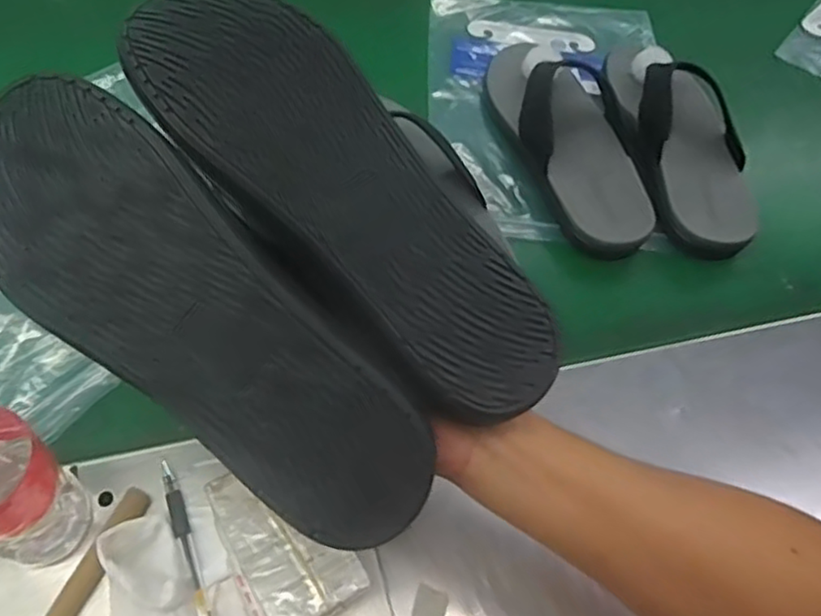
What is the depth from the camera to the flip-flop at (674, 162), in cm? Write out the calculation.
Opposite edges: (648, 46), (728, 257)
True span across the view ≈ 22.8 cm
Span in pixels = √((728 − 648)² + (257 − 46)²) = 226 px
Focal length ≈ 650 px
Distance from the camera = focal length × true span / span in pixels = 650 × 22.8 / 226 = 65.6 cm
